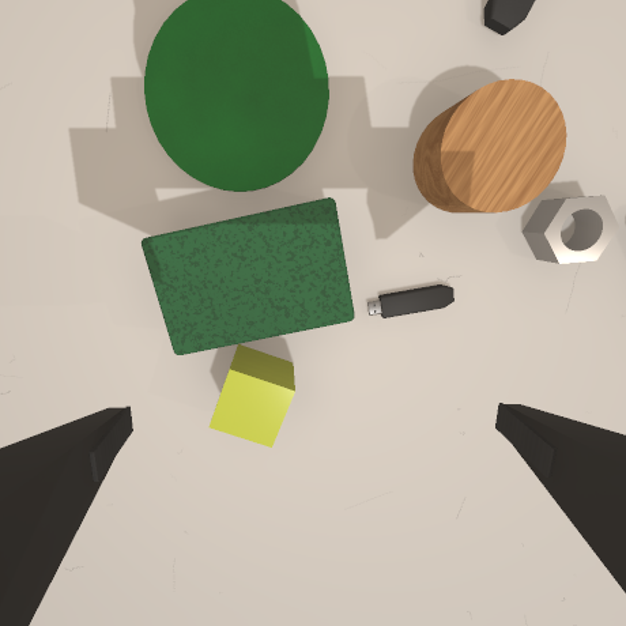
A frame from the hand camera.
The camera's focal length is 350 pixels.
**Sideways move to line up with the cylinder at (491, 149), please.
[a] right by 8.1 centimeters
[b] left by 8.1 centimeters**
[a] right by 8.1 centimeters

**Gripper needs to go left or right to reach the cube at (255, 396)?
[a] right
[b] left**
[b] left

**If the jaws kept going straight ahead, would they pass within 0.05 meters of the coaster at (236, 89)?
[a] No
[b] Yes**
[a] No

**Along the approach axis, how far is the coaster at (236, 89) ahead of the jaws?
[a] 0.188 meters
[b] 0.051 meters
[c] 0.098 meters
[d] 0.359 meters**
[c] 0.098 meters

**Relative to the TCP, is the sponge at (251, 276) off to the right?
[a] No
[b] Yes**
[a] No

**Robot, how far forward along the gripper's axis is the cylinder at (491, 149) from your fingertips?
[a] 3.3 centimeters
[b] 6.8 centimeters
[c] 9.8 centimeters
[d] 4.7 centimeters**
[b] 6.8 centimeters

